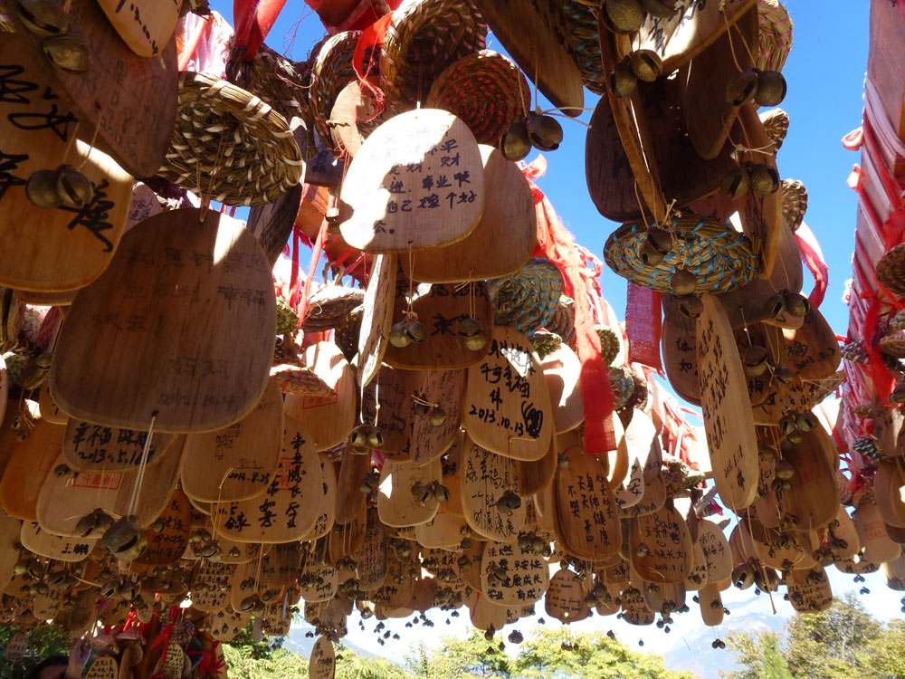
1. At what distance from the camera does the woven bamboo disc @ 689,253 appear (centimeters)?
45.4 centimeters
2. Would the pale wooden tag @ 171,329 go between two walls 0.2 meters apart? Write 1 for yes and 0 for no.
1
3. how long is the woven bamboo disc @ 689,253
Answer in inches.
3.6 inches
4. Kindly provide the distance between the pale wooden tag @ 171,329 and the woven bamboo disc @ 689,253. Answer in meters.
0.304 meters
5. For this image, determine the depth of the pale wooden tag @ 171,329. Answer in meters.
0.417 meters
